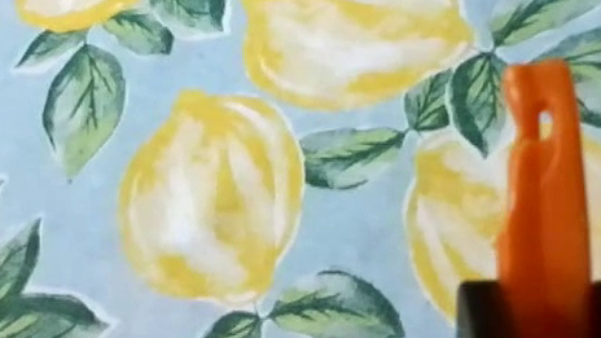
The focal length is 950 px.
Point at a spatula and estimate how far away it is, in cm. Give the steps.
Position in the image: (548, 194)
Edges: (499, 286), (591, 279)
Apparent size = sqrt((591 - 499)^2 + (286 - 279)^2) = 92 px
Real size ≈ 1.6 cm
Depth = focal length * real size / apparent size = 950 * 1.6 / 92 = 16.5 cm
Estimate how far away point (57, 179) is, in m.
0.340
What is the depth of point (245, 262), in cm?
29.8
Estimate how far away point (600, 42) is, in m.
0.293
